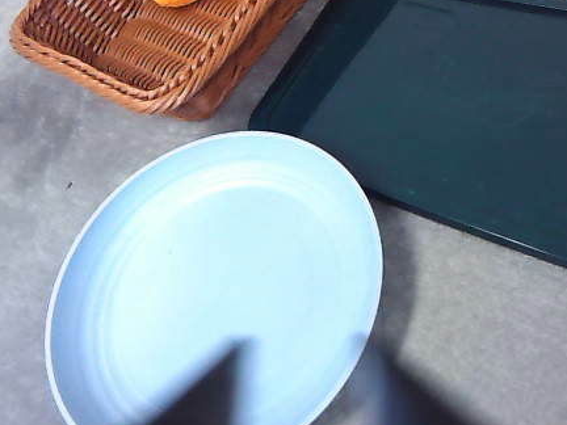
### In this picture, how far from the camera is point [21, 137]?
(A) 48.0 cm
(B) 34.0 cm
A

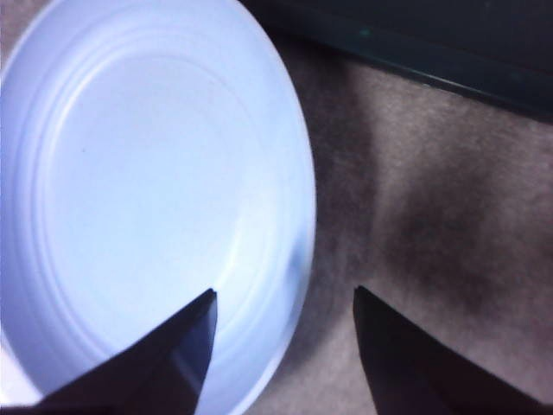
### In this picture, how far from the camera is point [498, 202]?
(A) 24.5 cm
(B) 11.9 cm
B

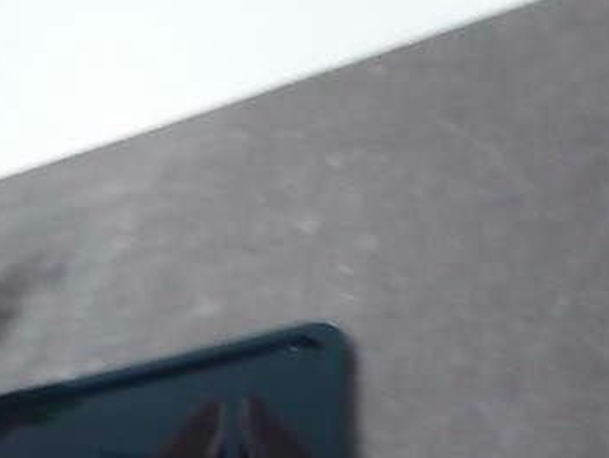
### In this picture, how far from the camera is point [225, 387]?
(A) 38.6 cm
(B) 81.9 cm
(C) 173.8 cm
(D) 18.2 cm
A

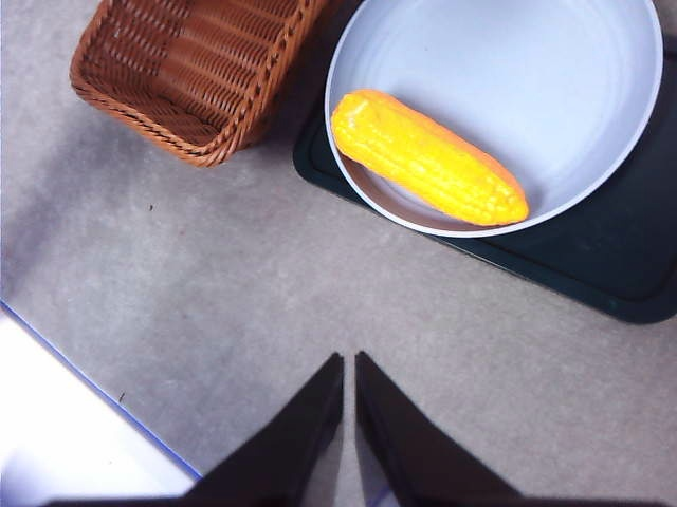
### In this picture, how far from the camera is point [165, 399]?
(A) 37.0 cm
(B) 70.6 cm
A

